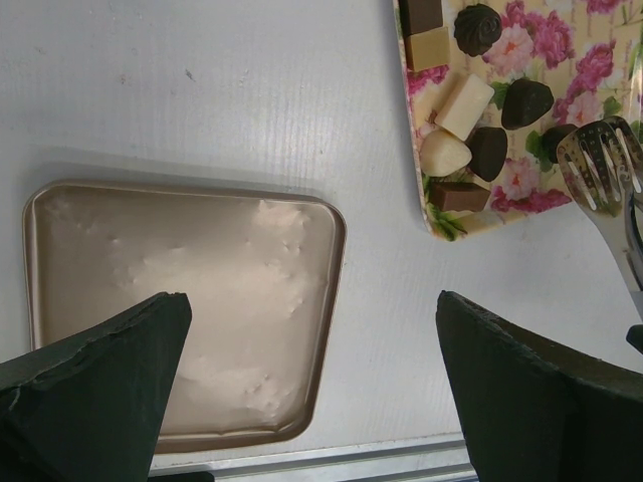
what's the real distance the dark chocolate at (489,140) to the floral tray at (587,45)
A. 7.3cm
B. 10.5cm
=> B
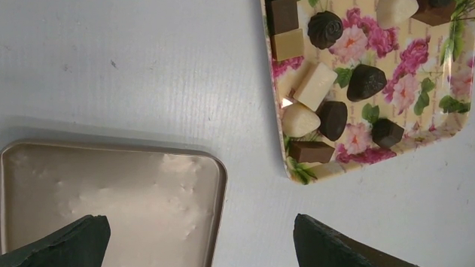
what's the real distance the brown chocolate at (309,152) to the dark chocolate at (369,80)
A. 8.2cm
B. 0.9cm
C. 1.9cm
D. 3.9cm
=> A
